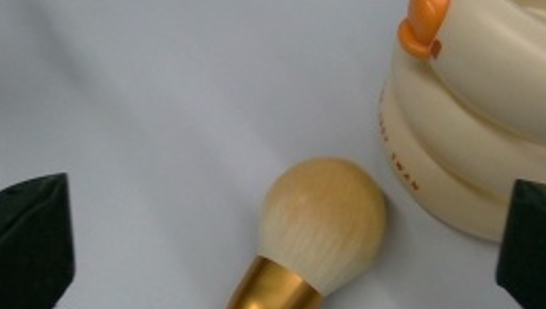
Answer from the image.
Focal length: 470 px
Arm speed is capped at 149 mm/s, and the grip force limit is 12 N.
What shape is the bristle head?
The bristle head is rounded like a dome.
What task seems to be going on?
The gripper seems to be getting ready to pick up a makeup brush.
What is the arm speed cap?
149 mm/s
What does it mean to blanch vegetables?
Boil briefly, then chill in ice water
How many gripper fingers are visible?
Two gripper fingers are visible.
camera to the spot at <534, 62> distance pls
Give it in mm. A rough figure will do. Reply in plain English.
It's roughly 119 mm from the lens.
